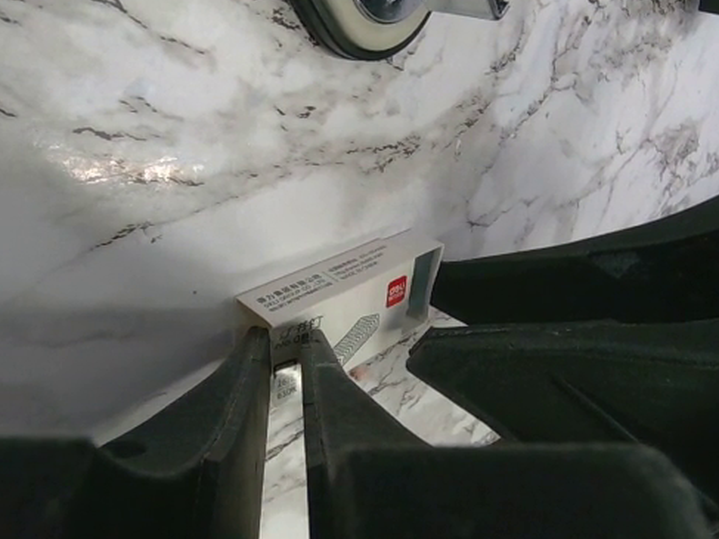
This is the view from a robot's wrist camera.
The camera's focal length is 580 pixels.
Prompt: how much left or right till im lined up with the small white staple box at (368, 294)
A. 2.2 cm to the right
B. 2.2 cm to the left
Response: A

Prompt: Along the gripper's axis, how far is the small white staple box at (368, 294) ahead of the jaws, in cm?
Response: 1.5 cm

